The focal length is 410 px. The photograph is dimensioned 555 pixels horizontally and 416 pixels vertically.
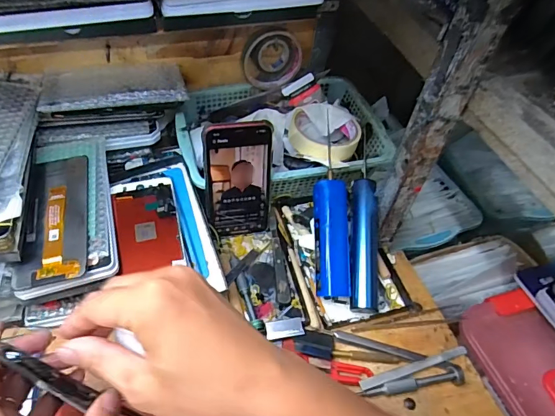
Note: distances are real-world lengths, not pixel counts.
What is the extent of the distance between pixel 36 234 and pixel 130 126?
175mm

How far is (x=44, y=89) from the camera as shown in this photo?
0.46 meters

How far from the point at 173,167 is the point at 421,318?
338 mm

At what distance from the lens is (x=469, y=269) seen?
2.019 feet

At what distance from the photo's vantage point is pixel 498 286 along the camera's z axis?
1.968ft

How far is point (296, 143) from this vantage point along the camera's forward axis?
0.53 metres

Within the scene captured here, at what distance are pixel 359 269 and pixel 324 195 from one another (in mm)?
91

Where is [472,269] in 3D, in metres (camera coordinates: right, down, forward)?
(0.277, 0.088, 0.614)

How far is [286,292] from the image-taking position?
1.512 ft

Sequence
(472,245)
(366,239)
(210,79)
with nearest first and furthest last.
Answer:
(366,239) → (210,79) → (472,245)

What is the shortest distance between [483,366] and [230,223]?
0.33 meters

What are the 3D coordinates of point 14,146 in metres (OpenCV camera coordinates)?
(-0.265, -0.062, 0.393)

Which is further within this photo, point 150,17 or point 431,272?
point 431,272

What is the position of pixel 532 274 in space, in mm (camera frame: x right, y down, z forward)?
(326, 85, 556)

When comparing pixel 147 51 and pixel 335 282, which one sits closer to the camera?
pixel 335 282

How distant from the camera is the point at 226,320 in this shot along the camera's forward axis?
0.23 metres

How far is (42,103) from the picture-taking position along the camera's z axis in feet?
1.47

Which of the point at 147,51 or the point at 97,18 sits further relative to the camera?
the point at 147,51

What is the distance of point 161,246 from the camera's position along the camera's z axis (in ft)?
1.42

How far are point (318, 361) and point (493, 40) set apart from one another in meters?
0.32

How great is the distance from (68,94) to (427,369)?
49.2 centimetres

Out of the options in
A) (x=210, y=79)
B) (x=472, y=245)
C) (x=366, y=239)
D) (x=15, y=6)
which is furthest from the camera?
(x=472, y=245)

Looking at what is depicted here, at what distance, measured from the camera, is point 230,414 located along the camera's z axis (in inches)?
8.38
